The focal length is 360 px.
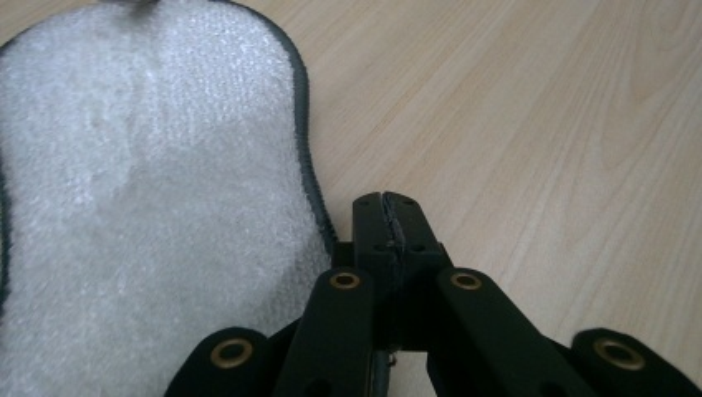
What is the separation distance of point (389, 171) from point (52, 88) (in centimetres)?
12.3

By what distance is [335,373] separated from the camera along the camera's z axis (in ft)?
0.16

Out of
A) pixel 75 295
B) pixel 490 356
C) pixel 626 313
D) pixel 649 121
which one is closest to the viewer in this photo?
pixel 490 356

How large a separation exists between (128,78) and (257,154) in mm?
56

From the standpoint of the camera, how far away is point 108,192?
0.380 ft

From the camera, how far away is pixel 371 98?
0.14 metres

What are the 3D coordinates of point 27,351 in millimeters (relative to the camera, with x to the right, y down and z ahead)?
(-90, 42, 99)

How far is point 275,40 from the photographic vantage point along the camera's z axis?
14.5cm

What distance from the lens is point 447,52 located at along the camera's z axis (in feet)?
0.51

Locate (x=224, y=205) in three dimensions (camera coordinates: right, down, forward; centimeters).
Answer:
(-4.2, 0.2, 12.0)

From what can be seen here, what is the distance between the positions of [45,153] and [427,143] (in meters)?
0.13

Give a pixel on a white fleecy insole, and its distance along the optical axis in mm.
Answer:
[149, 205], 116 mm

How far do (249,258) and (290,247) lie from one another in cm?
1.4

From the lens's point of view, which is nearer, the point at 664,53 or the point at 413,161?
the point at 413,161

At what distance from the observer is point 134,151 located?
0.12m

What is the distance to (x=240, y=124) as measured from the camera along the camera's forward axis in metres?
0.13

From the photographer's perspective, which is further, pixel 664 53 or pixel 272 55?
pixel 664 53

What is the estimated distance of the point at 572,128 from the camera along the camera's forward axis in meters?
0.15
